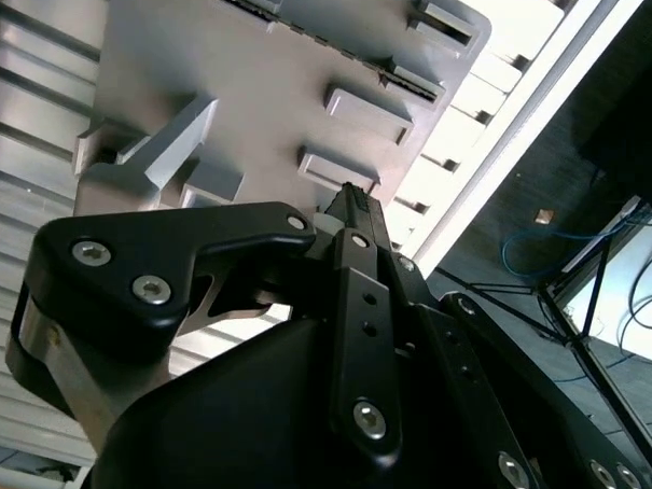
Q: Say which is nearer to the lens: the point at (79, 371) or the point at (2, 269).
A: The point at (79, 371).
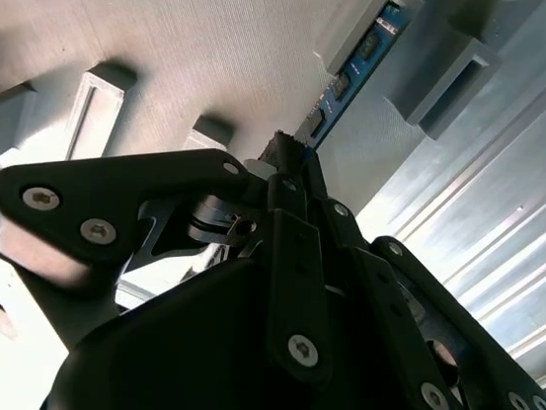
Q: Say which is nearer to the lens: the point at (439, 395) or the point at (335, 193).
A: The point at (439, 395).
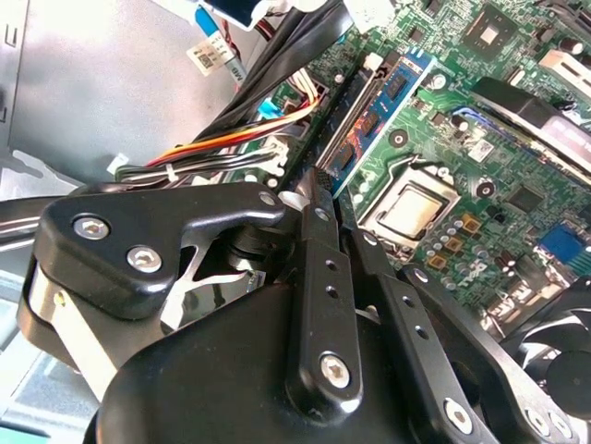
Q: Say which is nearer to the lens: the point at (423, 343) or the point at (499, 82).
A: The point at (423, 343).
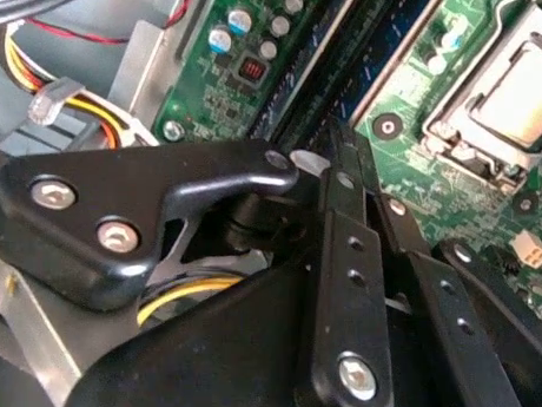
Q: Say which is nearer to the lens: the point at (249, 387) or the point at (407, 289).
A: The point at (249, 387).
